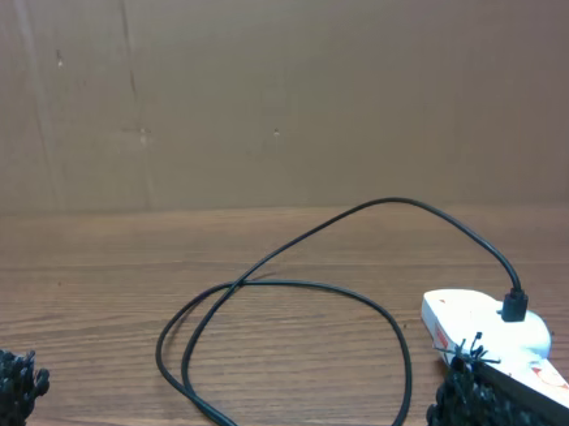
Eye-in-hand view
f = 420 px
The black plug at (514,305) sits 27 centimetres from the gripper's fingertips.
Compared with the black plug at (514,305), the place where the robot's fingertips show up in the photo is lower.
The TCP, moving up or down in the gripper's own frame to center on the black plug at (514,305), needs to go 10 centimetres down.
